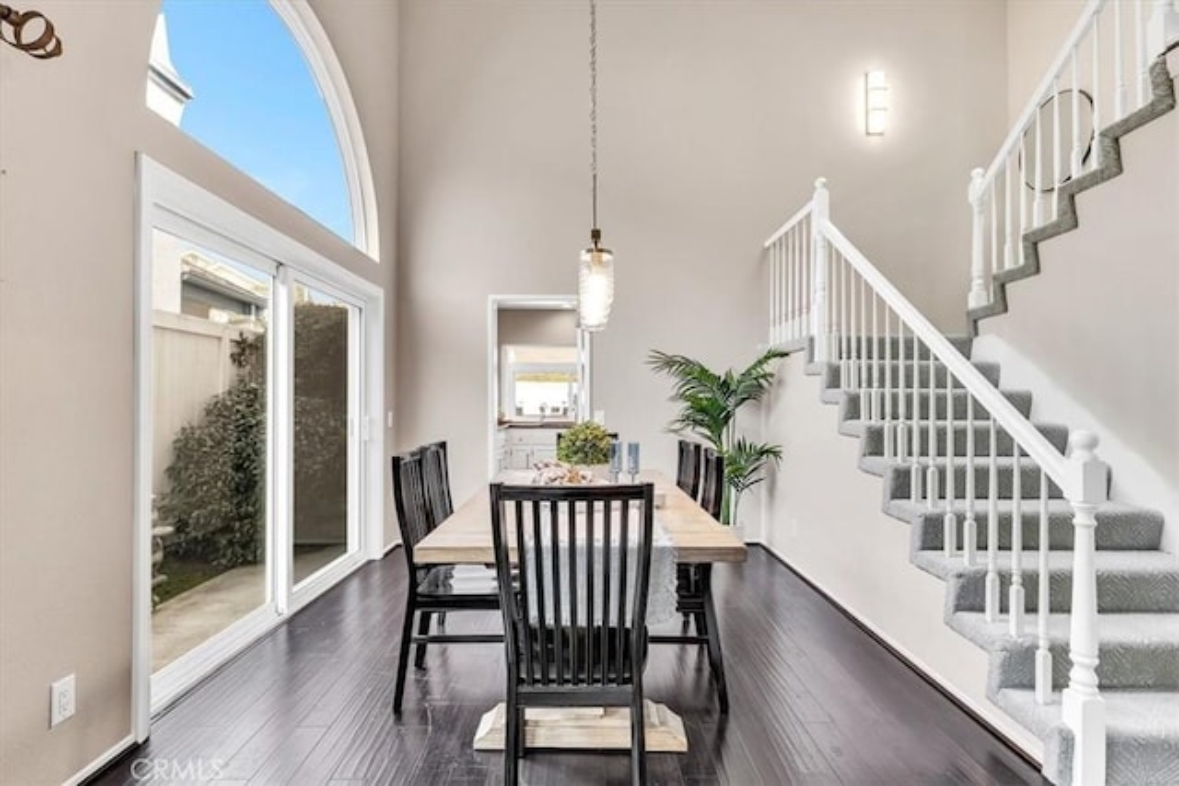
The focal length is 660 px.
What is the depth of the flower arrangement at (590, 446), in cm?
302.0
